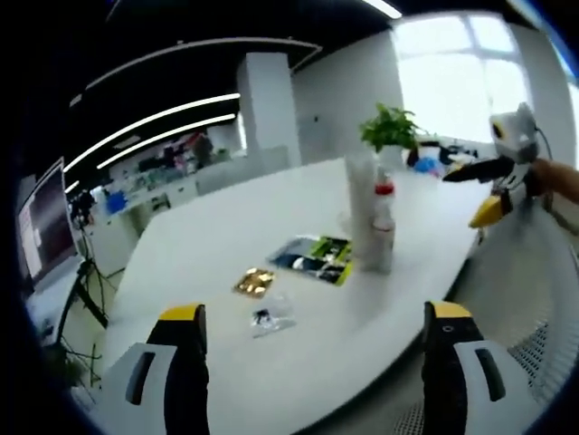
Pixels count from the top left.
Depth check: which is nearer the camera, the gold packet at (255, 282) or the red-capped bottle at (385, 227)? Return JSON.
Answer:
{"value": "red-capped bottle"}
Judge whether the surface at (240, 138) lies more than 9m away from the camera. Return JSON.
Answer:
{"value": false}
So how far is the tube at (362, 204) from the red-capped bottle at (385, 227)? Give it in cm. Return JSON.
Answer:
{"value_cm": 5}
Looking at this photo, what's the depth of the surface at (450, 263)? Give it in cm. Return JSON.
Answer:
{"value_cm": 27}
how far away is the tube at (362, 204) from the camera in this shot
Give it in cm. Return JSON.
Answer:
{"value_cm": 25}
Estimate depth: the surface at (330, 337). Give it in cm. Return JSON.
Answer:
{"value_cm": 20}
